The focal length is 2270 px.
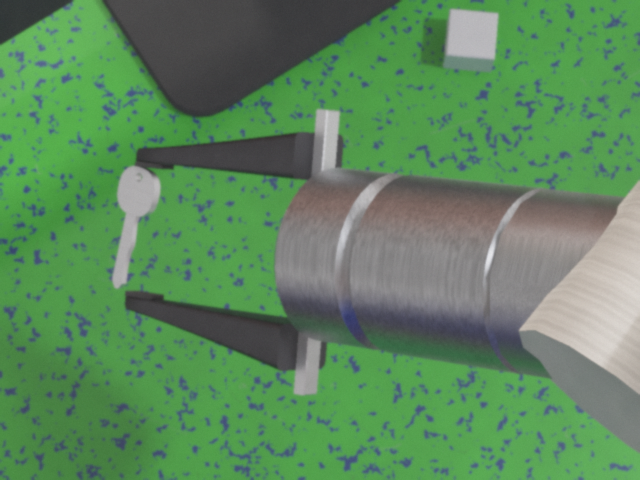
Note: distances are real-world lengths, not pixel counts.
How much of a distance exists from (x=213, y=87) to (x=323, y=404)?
20.3 centimetres

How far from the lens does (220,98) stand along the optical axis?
137.3 cm

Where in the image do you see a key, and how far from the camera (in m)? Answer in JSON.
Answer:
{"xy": [135, 206], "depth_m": 0.984}

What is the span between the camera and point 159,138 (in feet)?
4.520

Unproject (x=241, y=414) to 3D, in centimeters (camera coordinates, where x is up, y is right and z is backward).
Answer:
(-10.3, -4.6, -134.3)

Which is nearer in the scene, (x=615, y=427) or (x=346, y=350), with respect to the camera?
(x=615, y=427)

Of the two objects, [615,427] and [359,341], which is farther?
[359,341]

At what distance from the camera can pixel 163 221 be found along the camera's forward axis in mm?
1367

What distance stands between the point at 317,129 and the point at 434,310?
0.361 ft

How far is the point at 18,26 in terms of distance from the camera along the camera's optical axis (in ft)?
4.228

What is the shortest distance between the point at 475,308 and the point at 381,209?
61 mm

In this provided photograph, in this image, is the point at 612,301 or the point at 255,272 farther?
the point at 255,272

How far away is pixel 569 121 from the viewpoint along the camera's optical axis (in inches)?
54.36

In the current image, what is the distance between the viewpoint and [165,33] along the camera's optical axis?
1.381 m

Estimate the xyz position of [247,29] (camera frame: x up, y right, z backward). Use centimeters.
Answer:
(12.8, -4.4, -138.2)

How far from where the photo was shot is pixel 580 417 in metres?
1.344

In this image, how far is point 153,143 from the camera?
1.377m

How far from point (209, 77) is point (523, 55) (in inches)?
7.57
